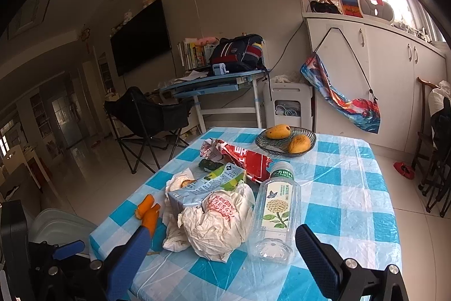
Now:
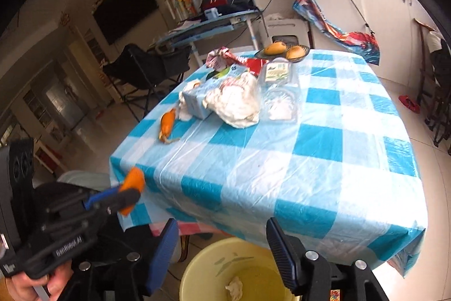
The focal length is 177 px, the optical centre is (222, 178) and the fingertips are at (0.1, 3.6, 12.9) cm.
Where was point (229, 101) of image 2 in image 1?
[206, 236]
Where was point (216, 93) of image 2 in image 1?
[197, 218]
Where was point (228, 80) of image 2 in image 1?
[217, 200]
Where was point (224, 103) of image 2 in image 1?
[200, 237]
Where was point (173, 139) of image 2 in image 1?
[153, 251]
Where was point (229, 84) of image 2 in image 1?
[215, 209]
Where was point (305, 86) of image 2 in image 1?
[305, 200]
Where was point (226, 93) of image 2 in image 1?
[207, 224]
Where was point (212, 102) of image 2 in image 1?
[189, 229]
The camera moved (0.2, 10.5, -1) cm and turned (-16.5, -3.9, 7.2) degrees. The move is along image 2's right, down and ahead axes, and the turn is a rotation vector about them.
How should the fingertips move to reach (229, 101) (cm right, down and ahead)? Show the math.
Same point in image 1: (206, 236)
Lens distortion: too large to triangulate
Depth ≈ 20.7 cm
Right of the camera ≈ 0.8 cm
Down from the camera ≈ -9.6 cm
From the fingertips = (right, down, depth) − fingertips = (0.8, -9.6, 20.7) − (0.1, 3.6, 12.9) = (0.7, -13.2, 7.8) cm
Is that point where the fingertips would close? no
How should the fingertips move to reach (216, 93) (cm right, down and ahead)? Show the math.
Same point in image 1: (197, 218)
Lens distortion: too large to triangulate
Depth ≈ 21.5 cm
Right of the camera ≈ -0.8 cm
Down from the camera ≈ -11.2 cm
From the fingertips = (right, down, depth) − fingertips = (-0.8, -11.2, 21.5) − (0.1, 3.6, 12.9) = (-0.9, -14.8, 8.6) cm
Is that point where the fingertips would close? no
